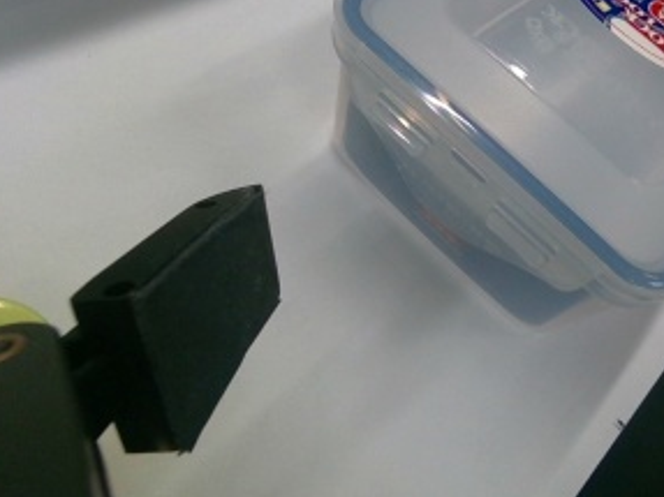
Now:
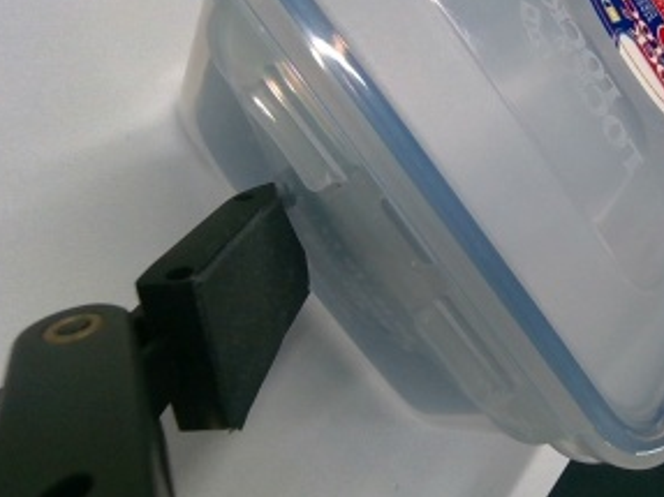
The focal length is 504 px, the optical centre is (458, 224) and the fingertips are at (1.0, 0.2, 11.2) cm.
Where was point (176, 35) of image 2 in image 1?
[325, 98]
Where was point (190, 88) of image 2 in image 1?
[339, 126]
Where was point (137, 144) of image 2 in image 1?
[312, 168]
